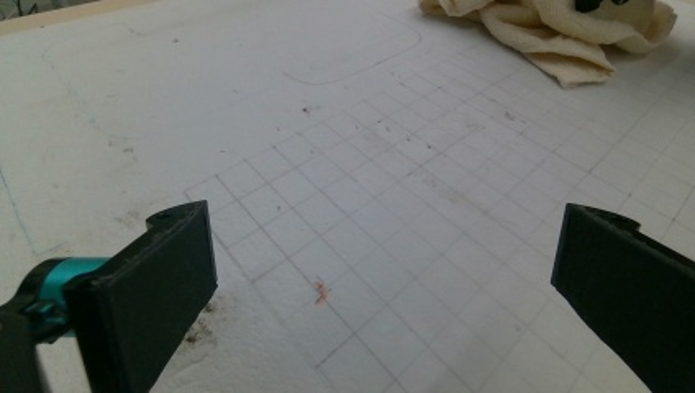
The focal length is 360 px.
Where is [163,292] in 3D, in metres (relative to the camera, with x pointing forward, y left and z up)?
(0.071, 0.037, -0.019)

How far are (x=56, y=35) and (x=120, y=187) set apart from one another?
21.9cm

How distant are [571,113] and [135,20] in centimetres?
38.9

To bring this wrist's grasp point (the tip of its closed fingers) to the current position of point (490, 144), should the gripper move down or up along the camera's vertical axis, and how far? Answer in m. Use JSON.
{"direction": "up", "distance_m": 0.042}

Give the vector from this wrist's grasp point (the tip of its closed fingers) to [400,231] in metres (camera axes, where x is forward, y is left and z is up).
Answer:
(0.071, -0.018, -0.011)

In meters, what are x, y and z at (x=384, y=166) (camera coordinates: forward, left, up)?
(0.216, -0.022, 0.018)

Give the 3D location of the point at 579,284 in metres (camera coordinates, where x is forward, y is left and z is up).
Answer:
(0.085, -0.056, -0.021)

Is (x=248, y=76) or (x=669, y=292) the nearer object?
(x=669, y=292)

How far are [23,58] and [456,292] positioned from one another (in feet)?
1.20

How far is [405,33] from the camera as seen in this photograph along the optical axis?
0.34 m

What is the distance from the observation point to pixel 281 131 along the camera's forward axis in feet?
0.77

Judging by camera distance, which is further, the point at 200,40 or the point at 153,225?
the point at 200,40

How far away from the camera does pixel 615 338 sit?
7.4 cm

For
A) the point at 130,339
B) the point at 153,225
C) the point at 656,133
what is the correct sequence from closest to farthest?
the point at 130,339
the point at 153,225
the point at 656,133

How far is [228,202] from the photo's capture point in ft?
0.63

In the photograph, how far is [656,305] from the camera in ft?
0.21

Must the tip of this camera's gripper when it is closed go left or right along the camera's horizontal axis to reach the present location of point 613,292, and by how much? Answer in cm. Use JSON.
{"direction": "right", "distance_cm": 4.7}

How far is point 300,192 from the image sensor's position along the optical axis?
7.86 inches

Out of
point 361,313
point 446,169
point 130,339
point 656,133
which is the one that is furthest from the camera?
point 656,133

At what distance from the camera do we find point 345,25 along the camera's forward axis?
0.34 metres

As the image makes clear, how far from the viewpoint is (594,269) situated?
0.263ft

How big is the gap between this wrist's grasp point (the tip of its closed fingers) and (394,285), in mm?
62

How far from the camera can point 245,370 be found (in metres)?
0.14

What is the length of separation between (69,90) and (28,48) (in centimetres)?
8.6

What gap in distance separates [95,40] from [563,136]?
384mm

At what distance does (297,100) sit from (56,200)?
0.15 metres

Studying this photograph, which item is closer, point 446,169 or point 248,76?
point 446,169
